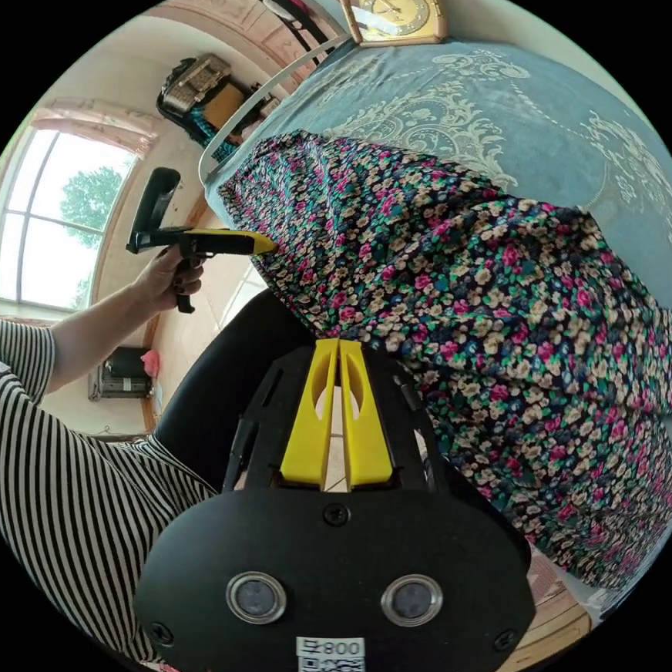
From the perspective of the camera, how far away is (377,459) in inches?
2.42

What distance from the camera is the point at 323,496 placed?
0.05 metres

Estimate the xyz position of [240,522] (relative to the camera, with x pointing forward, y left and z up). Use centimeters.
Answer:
(3.7, 2.4, -4.5)

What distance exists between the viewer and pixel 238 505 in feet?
0.13

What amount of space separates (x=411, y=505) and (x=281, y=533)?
0.109 ft

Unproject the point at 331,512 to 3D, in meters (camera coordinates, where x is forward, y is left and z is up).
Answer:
(0.044, 0.001, -0.044)

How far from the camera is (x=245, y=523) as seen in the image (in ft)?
0.12

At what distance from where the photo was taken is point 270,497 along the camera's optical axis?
0.145 ft

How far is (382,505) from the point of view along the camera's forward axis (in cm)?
4.3

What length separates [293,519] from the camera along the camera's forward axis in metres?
0.04

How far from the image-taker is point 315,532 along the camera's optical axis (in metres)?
0.04

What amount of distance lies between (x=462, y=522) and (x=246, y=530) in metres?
0.06

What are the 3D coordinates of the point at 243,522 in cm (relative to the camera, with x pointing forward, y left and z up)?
(3.7, 2.3, -4.5)

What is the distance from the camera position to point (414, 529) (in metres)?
0.04
